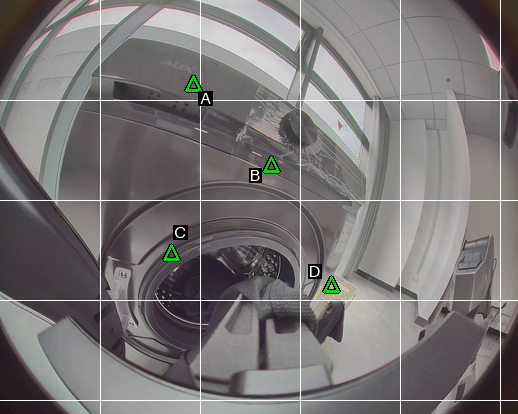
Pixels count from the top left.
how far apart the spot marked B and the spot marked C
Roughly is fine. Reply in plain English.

The distance from the spot marked B to the spot marked C is 7 inches.

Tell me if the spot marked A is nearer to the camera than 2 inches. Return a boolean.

False

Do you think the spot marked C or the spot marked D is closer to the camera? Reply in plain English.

Of the spot marked C and the spot marked D, the lower depth value goes to the spot marked C.

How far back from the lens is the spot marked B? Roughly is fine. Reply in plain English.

The camera's distance to the spot marked B comes out to 7 inches.

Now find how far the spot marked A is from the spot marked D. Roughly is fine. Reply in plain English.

The vector from the spot marked D to the spot marked A has a length of 44 inches.

